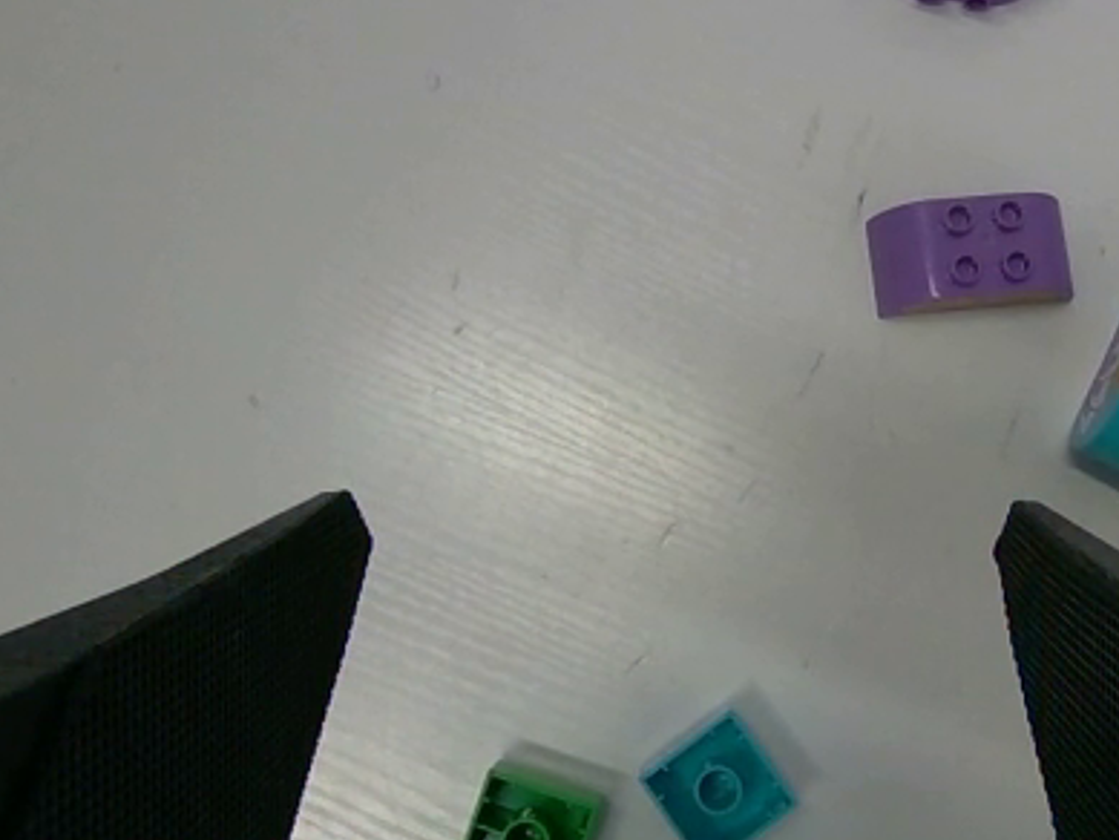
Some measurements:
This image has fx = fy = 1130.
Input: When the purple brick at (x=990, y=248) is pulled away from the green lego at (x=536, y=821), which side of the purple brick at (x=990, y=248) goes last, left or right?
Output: left
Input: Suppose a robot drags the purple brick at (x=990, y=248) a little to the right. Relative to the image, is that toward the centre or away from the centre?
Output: away from the centre
